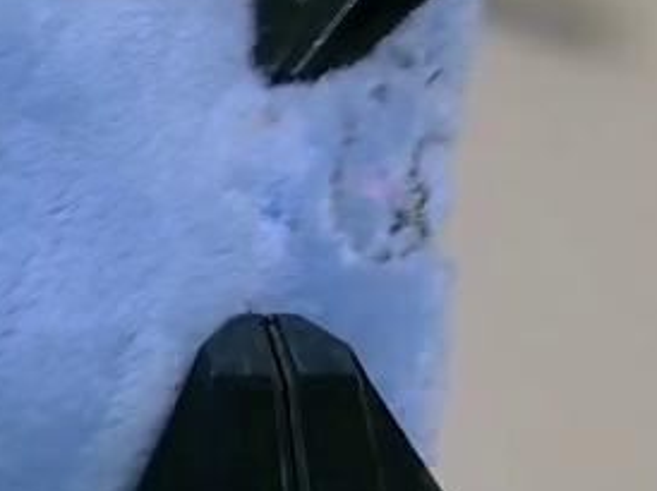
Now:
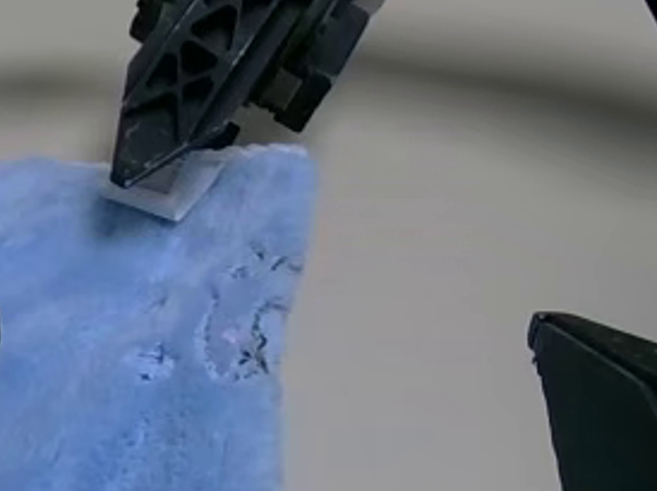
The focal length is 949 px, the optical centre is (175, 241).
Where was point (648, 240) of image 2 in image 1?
out of view
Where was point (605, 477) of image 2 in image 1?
on the gripper
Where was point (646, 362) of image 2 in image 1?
on the gripper
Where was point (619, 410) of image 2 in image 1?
on the gripper
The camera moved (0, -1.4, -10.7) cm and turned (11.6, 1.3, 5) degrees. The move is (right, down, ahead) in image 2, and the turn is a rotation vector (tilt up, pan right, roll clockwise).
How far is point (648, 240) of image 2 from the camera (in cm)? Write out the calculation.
Match in image 1: out of view, so can't triangulate
Depth by eye ≈ 31.2 cm
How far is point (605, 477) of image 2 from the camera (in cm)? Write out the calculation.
Match in image 1: it moves with the camera, so can't triangulate
Depth by eye ≈ 9.6 cm
